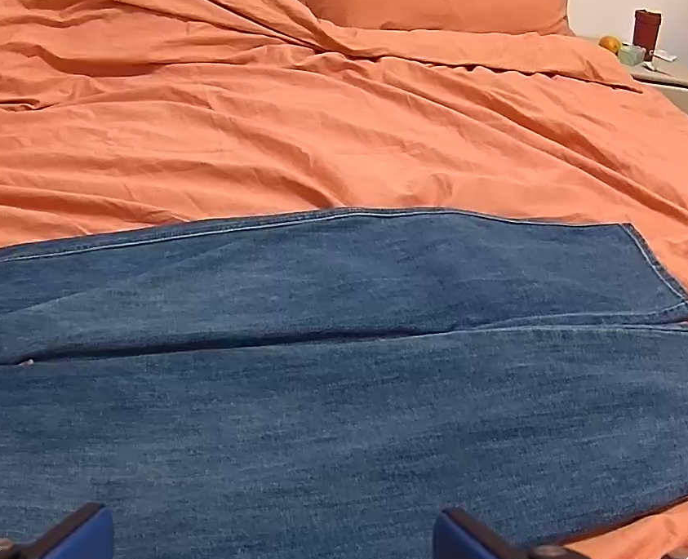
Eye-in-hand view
### Between the surface at (x=562, y=97) and the surface at (x=683, y=40), what's the distance? Measure in centimetres. Reply in plain English.
About 113.7 cm, straight-line.

### Compute the depth of the surface at (x=562, y=97) in camera coordinates. Measure in centimetres. Reply in plain English.
Depth: 92.9 cm.

### camera distance: the surface at (x=18, y=83) less than the surface at (x=122, y=266)? True or false?
false

### How much extra depth does the surface at (x=2, y=55) have over the surface at (x=328, y=158)? Measure in centimetres. Reply in plain English.
My estimate is 22.1 cm.

### Pick the nearer of the surface at (x=428, y=135) and the surface at (x=683, y=40). Reply in plain English.
The surface at (x=428, y=135) is closer.

### distance from the surface at (x=18, y=83) to the surface at (x=328, y=158)? Measure in centimetres. Reply in plain English.
About 59.9 cm.

